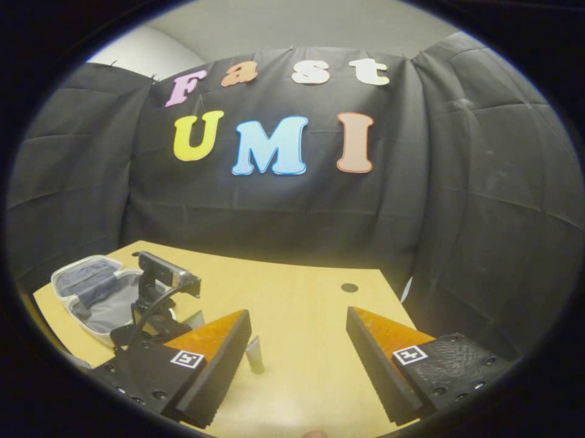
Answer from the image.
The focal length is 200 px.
Operator: the spot at (143, 150) or the spot at (406, 170) nearer to camera
(A) the spot at (143, 150)
(B) the spot at (406, 170)
Robot: B
Operator: the spot at (361, 220) or the spot at (460, 204) nearer to camera
(A) the spot at (361, 220)
(B) the spot at (460, 204)
Robot: B
Operator: Distance of the spot at (304, 229) from the lens?
(A) 9.2 inches
(B) 17.2 inches
(C) 32.2 inches
(D) 4.9 inches
Robot: C
Operator: Range to the spot at (281, 168)?
(A) 17.9 inches
(B) 10.3 inches
(C) 31.2 inches
(D) 5.9 inches
Robot: C
Operator: Guess how far the spot at (172, 128) is from the lens.
(A) 20.4 inches
(B) 86.9 inches
(C) 53.6 inches
(D) 33.1 inches
Robot: D
Operator: What's the spatial distance between the spot at (460, 204) and the spot at (143, 150)?
(A) 65.0 inches
(B) 32.6 inches
(C) 129.7 inches
Robot: A
